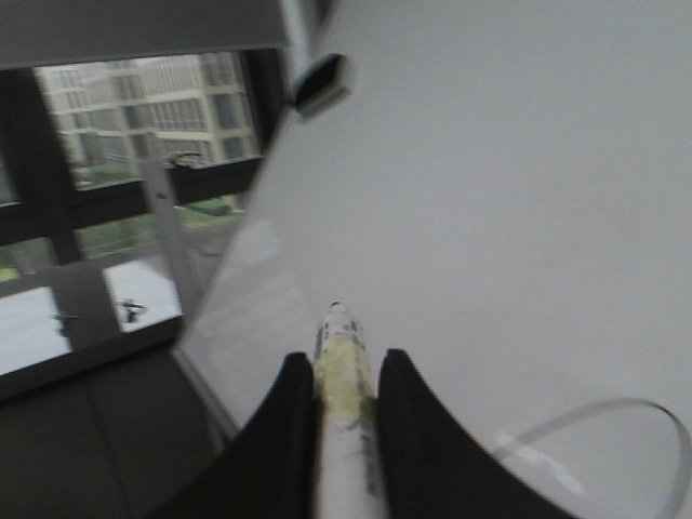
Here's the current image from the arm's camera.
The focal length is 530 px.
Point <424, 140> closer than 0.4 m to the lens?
no
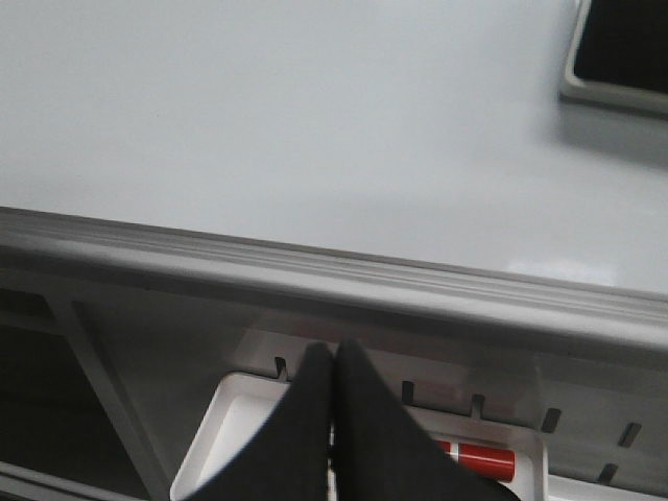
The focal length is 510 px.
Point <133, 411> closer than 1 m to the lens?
yes
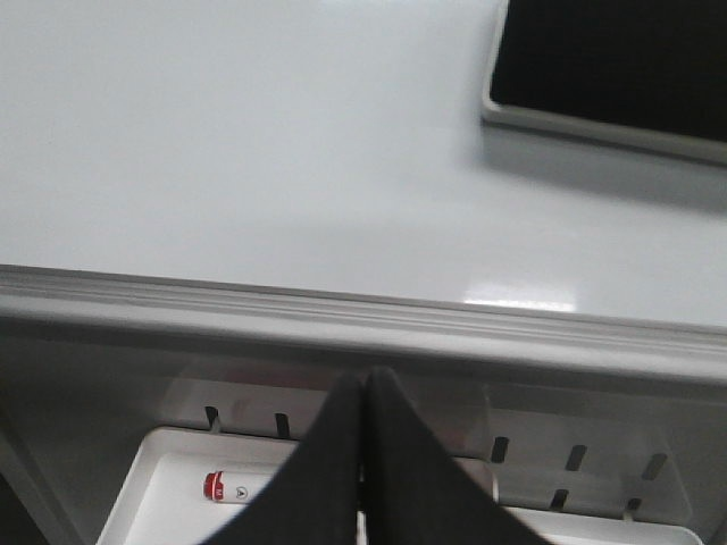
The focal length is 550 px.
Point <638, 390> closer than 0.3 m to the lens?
yes
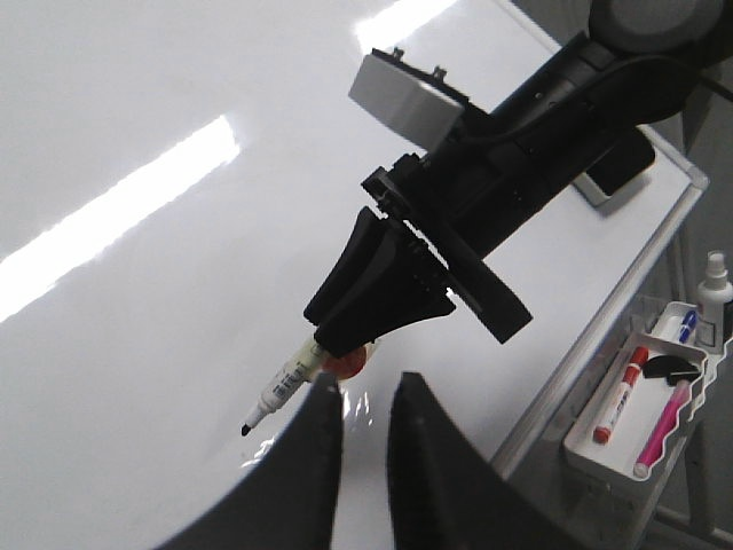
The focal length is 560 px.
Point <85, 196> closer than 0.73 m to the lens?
yes
